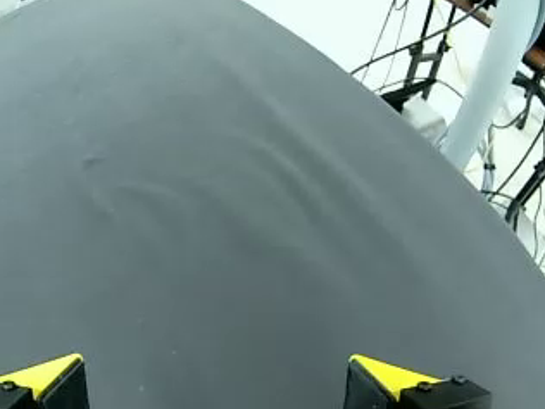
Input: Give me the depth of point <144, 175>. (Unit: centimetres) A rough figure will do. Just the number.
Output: 35
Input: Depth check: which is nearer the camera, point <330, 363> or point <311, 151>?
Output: point <330, 363>
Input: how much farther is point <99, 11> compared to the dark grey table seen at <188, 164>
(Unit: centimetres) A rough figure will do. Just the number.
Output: 27
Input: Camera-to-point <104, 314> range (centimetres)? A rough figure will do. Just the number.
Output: 26
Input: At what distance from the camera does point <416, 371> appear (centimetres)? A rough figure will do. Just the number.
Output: 25
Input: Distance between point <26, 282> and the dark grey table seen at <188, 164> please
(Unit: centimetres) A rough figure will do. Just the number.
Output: 20
